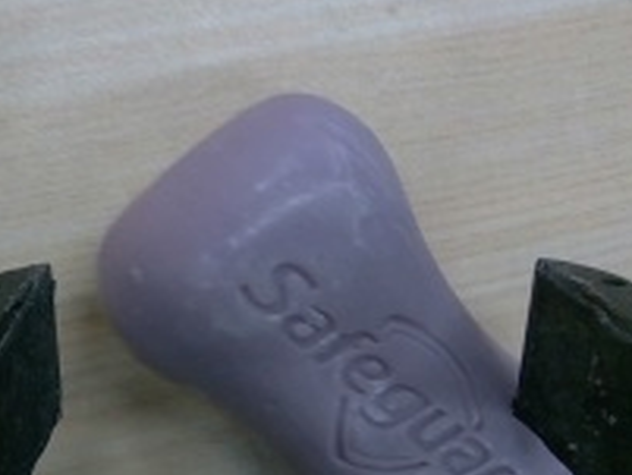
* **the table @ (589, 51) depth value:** 147 millimetres
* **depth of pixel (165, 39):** 120 millimetres
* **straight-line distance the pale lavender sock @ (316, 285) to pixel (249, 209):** not found
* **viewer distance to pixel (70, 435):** 114 millimetres
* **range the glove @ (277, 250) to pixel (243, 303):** not found
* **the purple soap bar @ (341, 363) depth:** 98 millimetres
